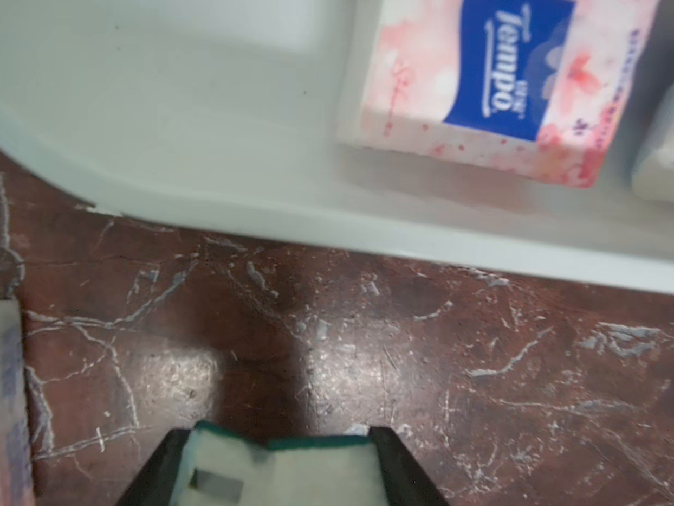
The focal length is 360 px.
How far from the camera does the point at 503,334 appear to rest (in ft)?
0.517

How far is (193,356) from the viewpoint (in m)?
0.127

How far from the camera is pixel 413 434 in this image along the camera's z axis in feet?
0.515

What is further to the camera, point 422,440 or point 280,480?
point 422,440

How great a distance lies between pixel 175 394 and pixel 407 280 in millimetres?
94

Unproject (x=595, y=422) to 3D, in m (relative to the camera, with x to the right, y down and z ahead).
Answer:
(0.107, 0.067, 0.178)

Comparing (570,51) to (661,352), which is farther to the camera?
(661,352)

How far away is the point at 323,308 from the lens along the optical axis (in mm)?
136

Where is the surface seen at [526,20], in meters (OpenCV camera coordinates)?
(0.046, -0.054, 0.097)

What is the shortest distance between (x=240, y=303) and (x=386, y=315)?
0.055 m

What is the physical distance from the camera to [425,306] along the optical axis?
146 millimetres

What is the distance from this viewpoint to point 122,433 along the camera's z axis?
0.413 ft

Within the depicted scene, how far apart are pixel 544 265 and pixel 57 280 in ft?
0.445

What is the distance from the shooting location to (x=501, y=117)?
0.101m

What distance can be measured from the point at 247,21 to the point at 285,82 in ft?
0.065

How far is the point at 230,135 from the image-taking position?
111 mm

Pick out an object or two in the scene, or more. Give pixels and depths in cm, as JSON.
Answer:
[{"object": "teal pack", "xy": [279, 493], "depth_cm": 7.7}]

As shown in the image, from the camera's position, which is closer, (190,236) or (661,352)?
(190,236)
